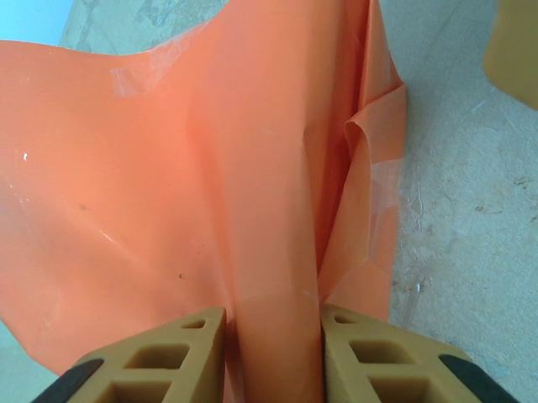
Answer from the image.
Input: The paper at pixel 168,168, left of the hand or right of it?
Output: Left.
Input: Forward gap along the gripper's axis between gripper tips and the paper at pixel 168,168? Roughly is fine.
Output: 37 mm.
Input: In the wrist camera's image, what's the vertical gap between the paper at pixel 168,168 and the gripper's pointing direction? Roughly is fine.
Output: Up 32 mm.
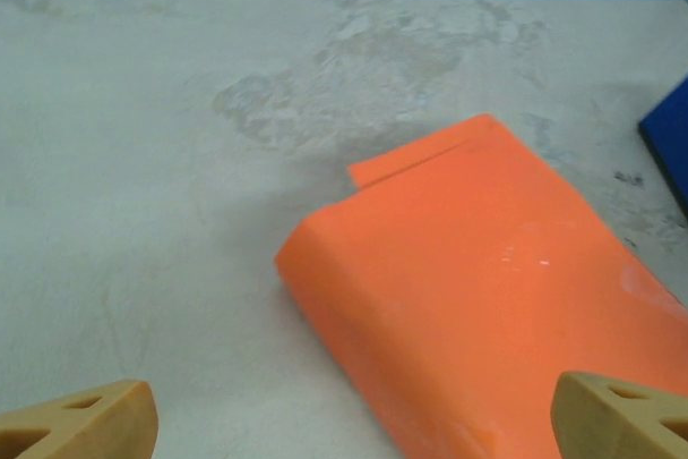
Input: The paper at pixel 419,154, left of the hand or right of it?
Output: Right.
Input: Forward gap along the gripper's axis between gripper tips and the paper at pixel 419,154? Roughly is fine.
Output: 183 mm.
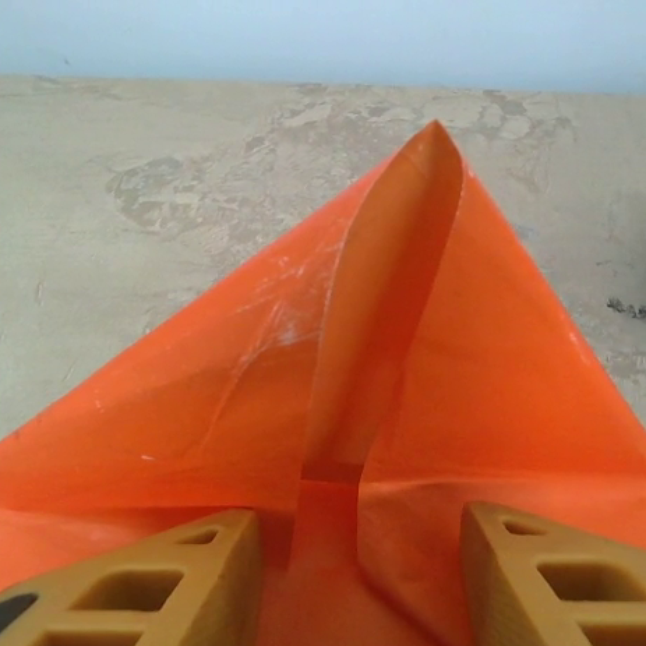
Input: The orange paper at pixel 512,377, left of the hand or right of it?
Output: Right.
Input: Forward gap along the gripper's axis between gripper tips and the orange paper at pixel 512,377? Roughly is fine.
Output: 11 mm.
